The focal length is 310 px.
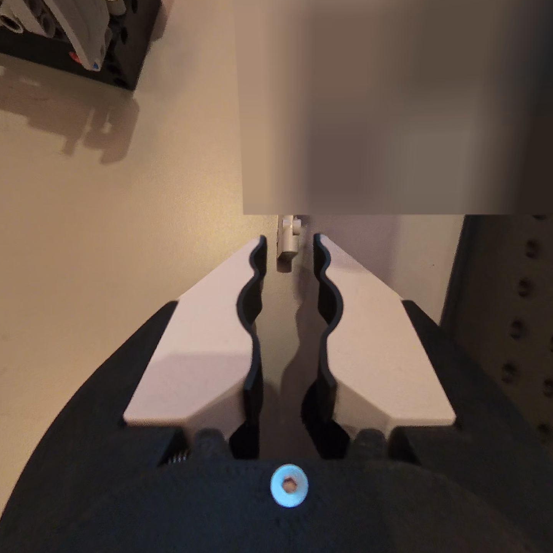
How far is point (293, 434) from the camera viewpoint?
0.152 m

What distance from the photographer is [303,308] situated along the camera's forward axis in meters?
0.160

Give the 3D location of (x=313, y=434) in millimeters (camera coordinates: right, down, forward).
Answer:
(19, 78, 153)

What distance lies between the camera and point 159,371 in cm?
7.4

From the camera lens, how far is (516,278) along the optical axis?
0.505 ft

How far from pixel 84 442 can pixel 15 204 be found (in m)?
0.136

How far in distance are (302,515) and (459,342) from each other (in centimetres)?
13.8

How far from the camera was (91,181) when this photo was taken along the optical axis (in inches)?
6.06

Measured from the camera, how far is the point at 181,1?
0.170m

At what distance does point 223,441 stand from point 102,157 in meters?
0.151

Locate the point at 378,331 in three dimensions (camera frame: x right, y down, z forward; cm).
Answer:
(2.8, 1.5, 8.2)

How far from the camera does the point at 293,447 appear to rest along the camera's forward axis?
15.1cm

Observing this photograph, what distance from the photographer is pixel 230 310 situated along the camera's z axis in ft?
0.299

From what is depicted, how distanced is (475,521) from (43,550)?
64 millimetres

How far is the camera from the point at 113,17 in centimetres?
13.8

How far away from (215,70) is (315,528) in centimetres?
19.7

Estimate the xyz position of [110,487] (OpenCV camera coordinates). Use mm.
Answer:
(-28, 36, 54)

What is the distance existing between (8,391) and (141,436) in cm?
11.8
